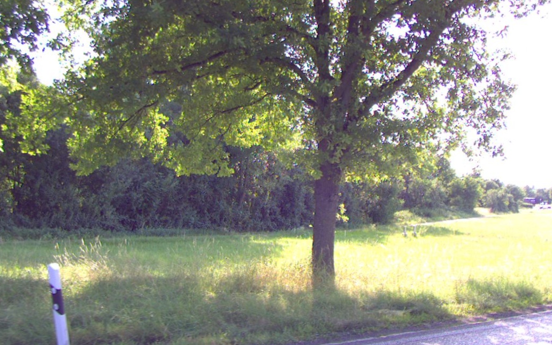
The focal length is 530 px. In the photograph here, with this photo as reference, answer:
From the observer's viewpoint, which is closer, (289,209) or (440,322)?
(440,322)

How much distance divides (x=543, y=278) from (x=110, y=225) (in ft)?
75.3

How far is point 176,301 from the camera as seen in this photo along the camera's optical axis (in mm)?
7614

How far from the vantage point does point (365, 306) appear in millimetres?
8994

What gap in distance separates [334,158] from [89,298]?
6.11m

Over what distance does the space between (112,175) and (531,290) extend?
80.5 feet

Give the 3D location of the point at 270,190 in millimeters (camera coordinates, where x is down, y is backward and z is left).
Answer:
(1417, -43947, 506)

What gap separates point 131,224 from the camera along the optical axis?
1259 inches

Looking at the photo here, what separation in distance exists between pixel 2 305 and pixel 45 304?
566 millimetres

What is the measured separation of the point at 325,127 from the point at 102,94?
15.3ft

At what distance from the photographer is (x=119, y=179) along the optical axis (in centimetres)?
3218

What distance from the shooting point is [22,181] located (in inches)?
1088

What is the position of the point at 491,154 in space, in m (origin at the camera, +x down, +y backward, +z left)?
(-0.43, -14.55, -5.60)

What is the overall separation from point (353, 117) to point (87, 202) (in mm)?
21314

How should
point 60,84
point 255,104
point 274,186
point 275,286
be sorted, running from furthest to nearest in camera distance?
point 274,186, point 255,104, point 60,84, point 275,286

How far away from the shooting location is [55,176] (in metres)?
28.0

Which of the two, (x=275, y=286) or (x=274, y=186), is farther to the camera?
(x=274, y=186)

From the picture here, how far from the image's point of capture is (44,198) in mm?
28170

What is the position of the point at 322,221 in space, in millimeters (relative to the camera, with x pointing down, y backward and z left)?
(1164, -12952, -1098)

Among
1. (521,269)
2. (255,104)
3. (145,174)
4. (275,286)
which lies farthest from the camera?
(145,174)

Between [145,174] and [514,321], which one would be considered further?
[145,174]

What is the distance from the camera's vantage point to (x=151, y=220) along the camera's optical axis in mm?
31904

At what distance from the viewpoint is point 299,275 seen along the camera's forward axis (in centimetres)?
1168
